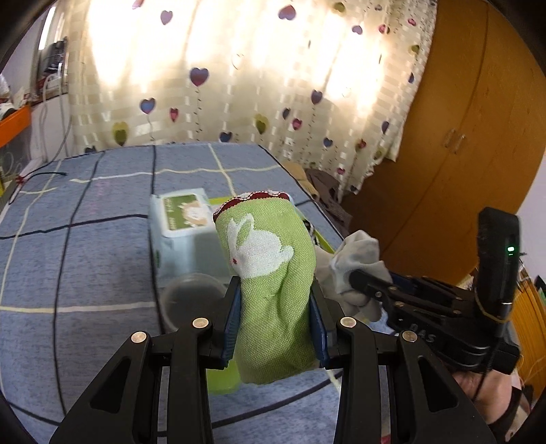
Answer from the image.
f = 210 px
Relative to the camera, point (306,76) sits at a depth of 0.616 m.
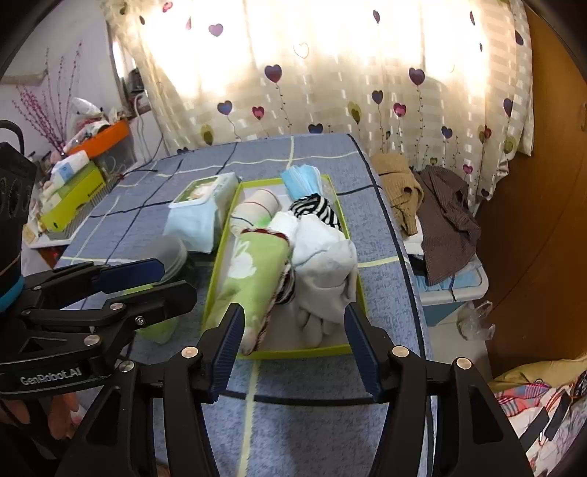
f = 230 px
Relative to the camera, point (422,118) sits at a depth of 0.593 m.
